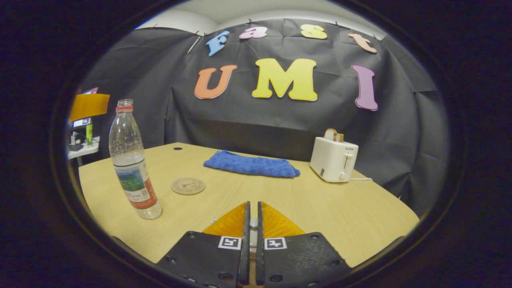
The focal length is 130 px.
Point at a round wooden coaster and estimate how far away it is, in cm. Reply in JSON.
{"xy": [188, 186], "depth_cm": 29.3}
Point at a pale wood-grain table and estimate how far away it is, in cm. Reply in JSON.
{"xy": [320, 208], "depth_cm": 26.4}
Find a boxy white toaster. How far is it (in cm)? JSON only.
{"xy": [334, 159], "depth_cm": 40.7}
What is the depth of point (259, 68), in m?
0.675
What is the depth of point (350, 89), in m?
0.480
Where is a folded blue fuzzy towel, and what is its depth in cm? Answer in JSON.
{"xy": [251, 165], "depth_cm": 47.2}
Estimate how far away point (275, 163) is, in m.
0.525
